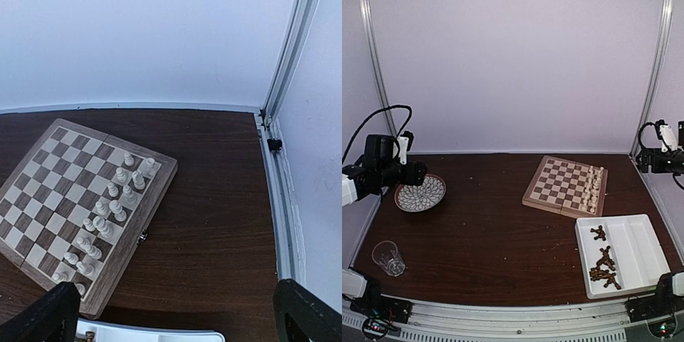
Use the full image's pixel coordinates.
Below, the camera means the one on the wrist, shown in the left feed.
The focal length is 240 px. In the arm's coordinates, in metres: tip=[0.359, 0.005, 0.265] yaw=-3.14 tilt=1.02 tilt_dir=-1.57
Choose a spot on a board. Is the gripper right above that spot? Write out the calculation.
Board: pixel (49, 192)
Going straight down, the gripper lands at: (178, 311)
Offset right in the image ≈ -0.219 m
Offset up in the image ≈ 0.176 m
Image right, in the arm's axes = (cos(yaw), sin(yaw)) = (cos(-3.14), sin(-3.14)) = (-1.000, -0.002)
Image up, in the arm's axes = (-sin(yaw), cos(yaw)) = (0.002, -1.000)
Move = offset right × image right + offset up × image up = -0.219 × (-1.000, -0.002) + 0.176 × (0.002, -1.000) = (0.219, -0.176) m
Goal = tip + move = (0.359, 0.005) + (0.219, -0.176) = (0.578, -0.171) m
Length of the move = √(0.219² + (-0.176)²) = 0.281 m
Lined up (within 0.02 m)? 0.281 ≥ 0.02, so no
